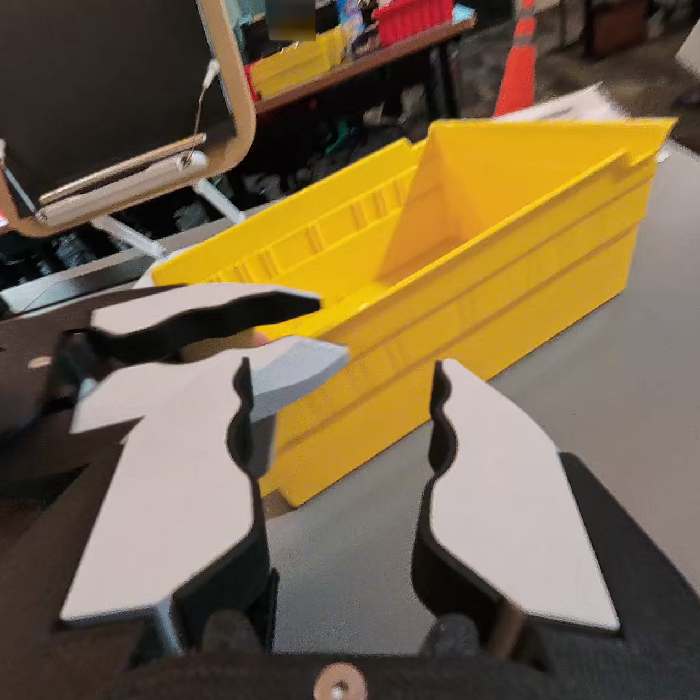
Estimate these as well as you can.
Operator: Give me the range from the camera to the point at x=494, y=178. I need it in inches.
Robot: 14.5 in
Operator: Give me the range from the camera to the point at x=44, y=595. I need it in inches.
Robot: 2.4 in
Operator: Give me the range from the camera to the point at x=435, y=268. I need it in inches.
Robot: 8.3 in
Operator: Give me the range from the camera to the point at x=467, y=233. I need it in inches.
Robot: 16.7 in
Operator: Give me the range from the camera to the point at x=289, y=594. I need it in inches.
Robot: 8.3 in
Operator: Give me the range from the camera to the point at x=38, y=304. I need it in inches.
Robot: 30.2 in
